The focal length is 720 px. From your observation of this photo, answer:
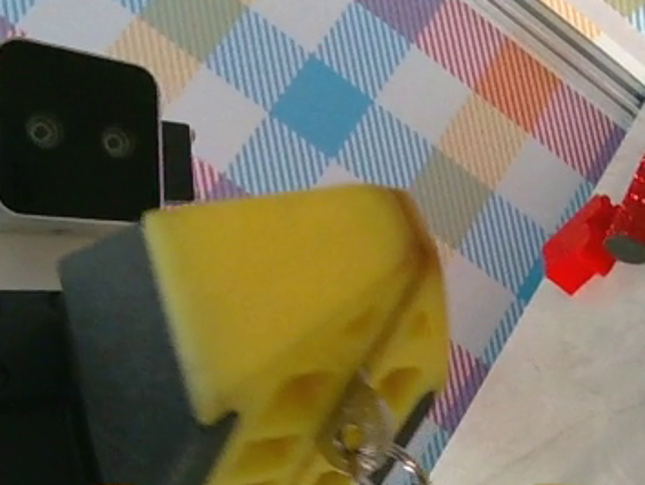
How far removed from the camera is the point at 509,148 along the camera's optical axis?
0.85m

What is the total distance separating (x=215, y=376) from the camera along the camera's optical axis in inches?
3.72

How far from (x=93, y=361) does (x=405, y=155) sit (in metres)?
0.71

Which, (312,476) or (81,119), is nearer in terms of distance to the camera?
(312,476)

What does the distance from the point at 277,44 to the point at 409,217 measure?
735mm

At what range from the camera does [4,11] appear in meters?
0.74

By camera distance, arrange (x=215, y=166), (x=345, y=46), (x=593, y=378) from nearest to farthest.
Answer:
1. (x=593, y=378)
2. (x=215, y=166)
3. (x=345, y=46)

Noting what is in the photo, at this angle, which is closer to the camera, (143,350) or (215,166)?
(143,350)

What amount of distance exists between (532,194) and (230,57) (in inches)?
15.10

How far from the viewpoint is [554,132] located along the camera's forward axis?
34.11 inches

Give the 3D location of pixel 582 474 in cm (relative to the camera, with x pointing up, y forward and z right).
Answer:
(-16.0, 49.0, 17.9)

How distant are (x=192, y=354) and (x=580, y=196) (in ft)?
2.74

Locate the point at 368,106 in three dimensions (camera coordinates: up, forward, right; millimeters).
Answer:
(154, 816, 53)

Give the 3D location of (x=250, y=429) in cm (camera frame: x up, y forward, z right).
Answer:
(-2.6, 10.0, -1.0)

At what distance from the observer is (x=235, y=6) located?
0.80 meters

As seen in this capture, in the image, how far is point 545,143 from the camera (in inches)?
33.92

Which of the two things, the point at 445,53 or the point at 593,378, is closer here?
the point at 593,378

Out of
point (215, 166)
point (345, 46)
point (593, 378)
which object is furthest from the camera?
point (345, 46)

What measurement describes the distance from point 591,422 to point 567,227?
228 mm

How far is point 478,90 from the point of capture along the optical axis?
33.52 inches

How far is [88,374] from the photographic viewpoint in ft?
0.40

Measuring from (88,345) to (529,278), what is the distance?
761 mm

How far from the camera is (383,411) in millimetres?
111
